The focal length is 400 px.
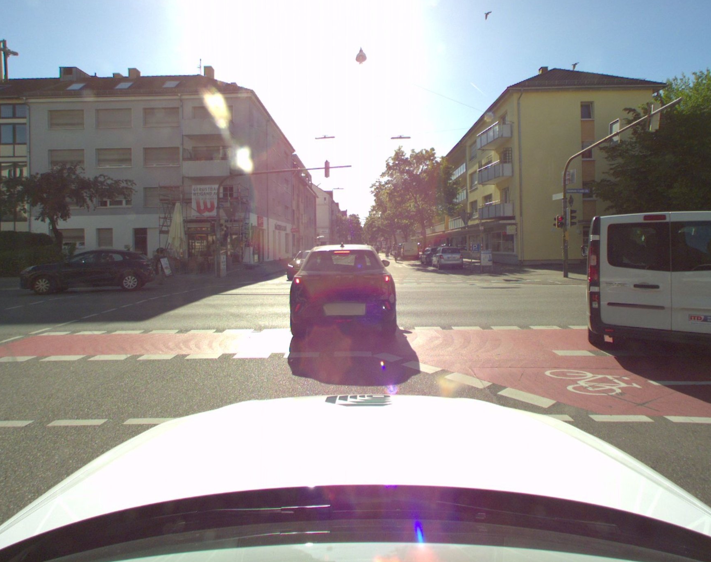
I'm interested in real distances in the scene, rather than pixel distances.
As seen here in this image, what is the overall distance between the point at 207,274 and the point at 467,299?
52.6 ft

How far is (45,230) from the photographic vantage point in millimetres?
27839

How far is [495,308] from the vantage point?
30.0 feet

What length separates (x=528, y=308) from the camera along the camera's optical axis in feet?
30.1

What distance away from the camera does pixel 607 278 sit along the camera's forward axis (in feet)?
17.7

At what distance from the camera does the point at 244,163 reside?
2720cm

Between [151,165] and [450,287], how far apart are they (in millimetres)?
23997

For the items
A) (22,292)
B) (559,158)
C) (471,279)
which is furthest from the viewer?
(559,158)

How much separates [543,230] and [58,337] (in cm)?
2747

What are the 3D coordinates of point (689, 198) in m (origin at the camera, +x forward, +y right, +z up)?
(18.87, 15.99, 3.93)

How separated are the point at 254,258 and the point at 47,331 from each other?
21.9m

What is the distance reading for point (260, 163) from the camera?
29939 mm

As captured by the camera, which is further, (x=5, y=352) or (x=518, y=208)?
(x=518, y=208)

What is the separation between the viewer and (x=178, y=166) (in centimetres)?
2742

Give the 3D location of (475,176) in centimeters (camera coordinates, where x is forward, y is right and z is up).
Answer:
(3730, 1146, 986)

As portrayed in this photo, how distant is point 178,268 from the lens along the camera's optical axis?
76.4 feet

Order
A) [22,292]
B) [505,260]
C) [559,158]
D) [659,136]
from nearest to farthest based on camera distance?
1. [22,292]
2. [659,136]
3. [559,158]
4. [505,260]

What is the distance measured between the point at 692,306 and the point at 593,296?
104 cm

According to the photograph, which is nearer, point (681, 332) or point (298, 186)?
point (681, 332)

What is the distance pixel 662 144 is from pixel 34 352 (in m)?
26.6

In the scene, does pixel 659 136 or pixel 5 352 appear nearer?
pixel 5 352

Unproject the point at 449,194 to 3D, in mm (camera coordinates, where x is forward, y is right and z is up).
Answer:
(36205, 8687, 8007)

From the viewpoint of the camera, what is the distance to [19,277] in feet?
68.3
